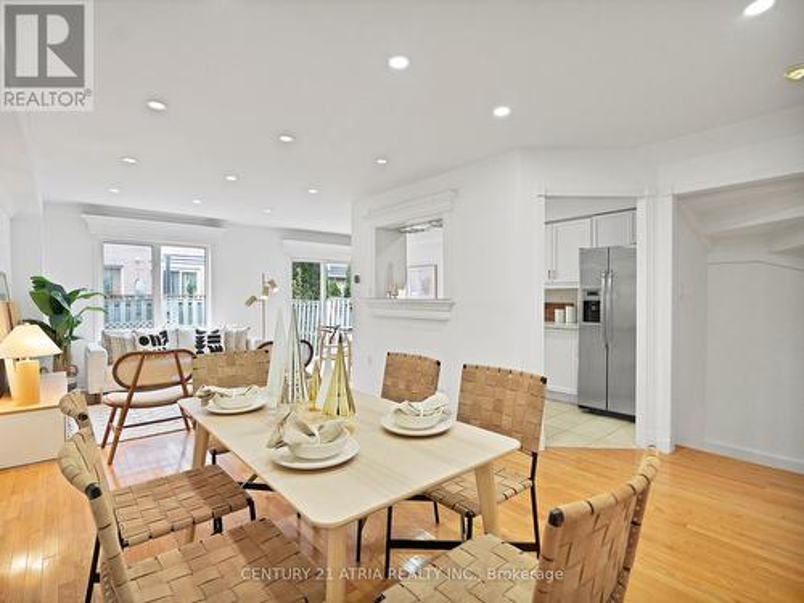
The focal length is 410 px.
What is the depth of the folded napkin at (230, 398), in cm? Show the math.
Edge pixels: (198, 397), (264, 396)
Real size ≈ 29.3 cm
Apparent size = √((264 - 198)² + (397 - 396)²) = 66 px
Distance = focal length · real size / apparent size = 410 · 29.3 / 66 = 182.0 cm
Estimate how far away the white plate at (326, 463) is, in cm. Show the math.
Edge pixels: (273, 462), (359, 449)
Real size ≈ 26.3 cm
Apparent size = √((359 - 273)² + (462 - 449)²) = 87 px
Distance = focal length · real size / apparent size = 410 · 26.3 / 87 = 123.9 cm
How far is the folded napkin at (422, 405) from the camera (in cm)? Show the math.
Edge pixels: (393, 411), (449, 400)
Real size ≈ 21.9 cm
Apparent size = √((449 - 393)² + (411 - 400)²) = 57 px
Distance = focal length · real size / apparent size = 410 · 21.9 / 57 = 157.5 cm
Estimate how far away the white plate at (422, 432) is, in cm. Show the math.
Edge pixels: (380, 425), (452, 426)
Real size ≈ 26.6 cm
Apparent size = √((452 - 380)² + (426 - 425)²) = 72 px
Distance = focal length · real size / apparent size = 410 · 26.6 / 72 = 151.5 cm
